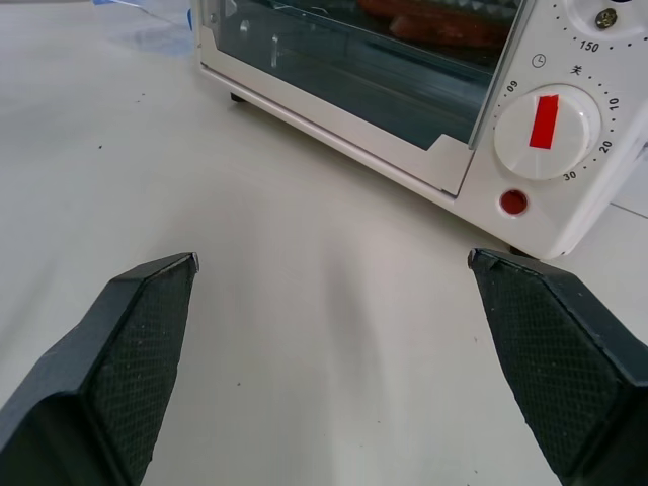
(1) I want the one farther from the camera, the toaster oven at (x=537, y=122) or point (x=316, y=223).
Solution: Point (x=316, y=223)
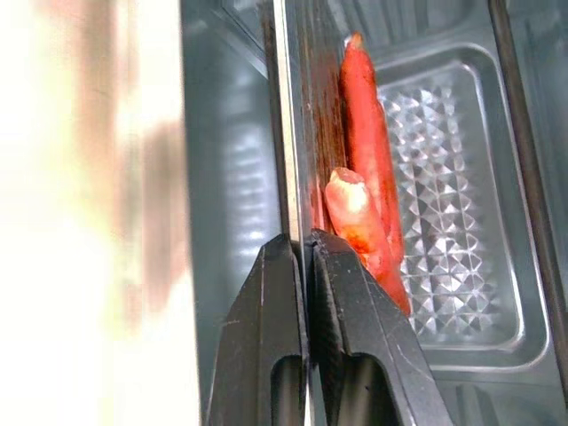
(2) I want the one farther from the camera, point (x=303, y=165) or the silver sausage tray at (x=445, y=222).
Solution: The silver sausage tray at (x=445, y=222)
